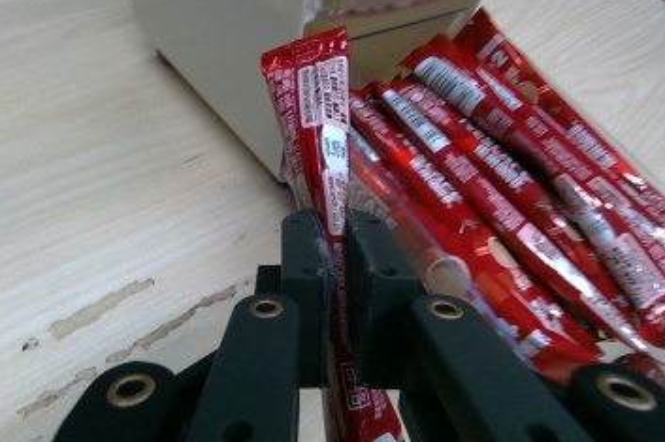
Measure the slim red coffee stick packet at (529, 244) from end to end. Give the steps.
Real size ≈ 13.3 cm
Edge pixels: (379, 94), (633, 348)
Apparent size = √((633 − 379)² + (348 − 94)²) = 359 px
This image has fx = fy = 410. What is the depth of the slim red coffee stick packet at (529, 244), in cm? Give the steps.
Distance = focal length × real size / apparent size = 410 × 13.3 / 359 = 15.2 cm
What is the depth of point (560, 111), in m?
0.188
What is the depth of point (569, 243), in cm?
15.7
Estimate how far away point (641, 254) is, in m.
0.149
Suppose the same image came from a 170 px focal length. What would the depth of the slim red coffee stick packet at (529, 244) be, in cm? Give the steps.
Distance = focal length × real size / apparent size = 170 × 13.3 / 359 = 6.3 cm
